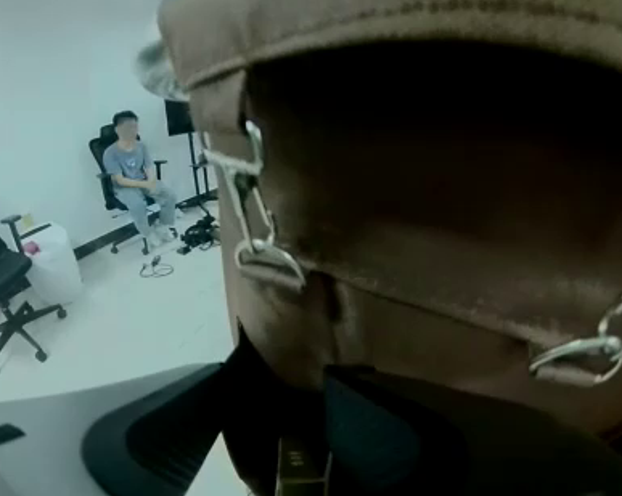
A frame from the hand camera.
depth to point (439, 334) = 0.08m
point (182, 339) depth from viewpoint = 1.25m
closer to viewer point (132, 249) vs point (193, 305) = point (193, 305)
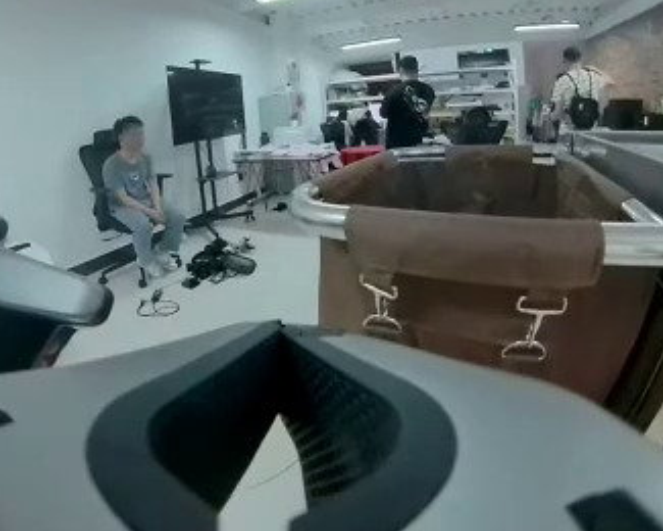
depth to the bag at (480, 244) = 0.18m
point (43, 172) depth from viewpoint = 1.68m
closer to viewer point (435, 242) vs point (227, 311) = point (435, 242)
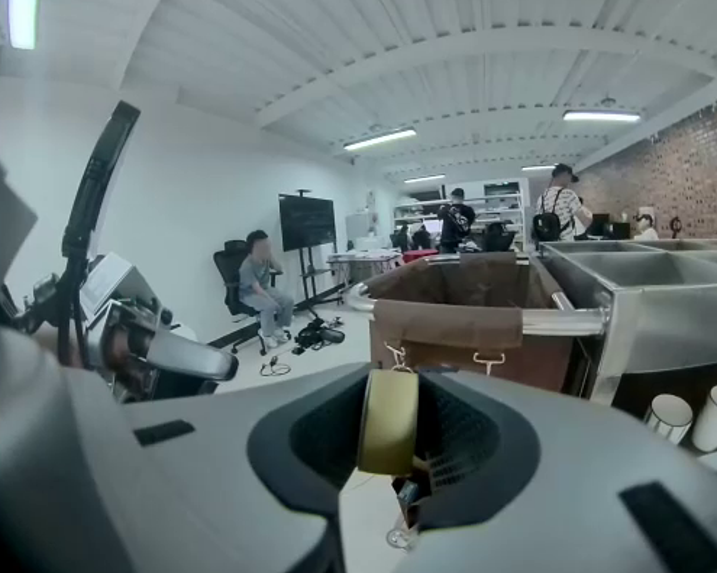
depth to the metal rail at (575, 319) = 0.14m
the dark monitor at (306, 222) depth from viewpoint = 3.35m
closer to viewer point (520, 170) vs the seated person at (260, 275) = the seated person at (260, 275)
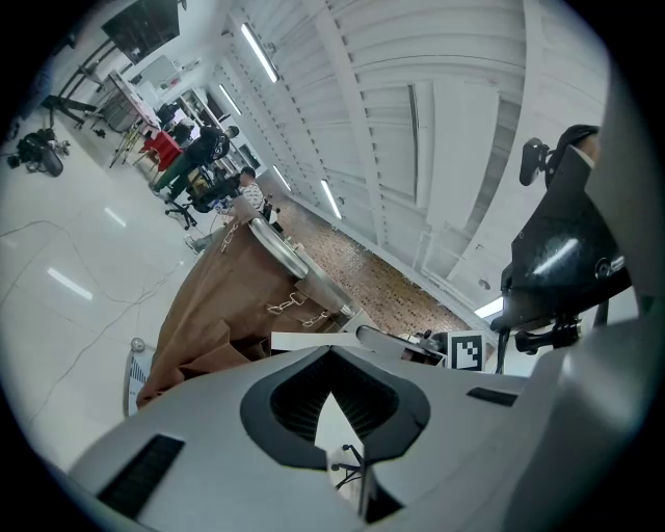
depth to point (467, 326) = 2.34m
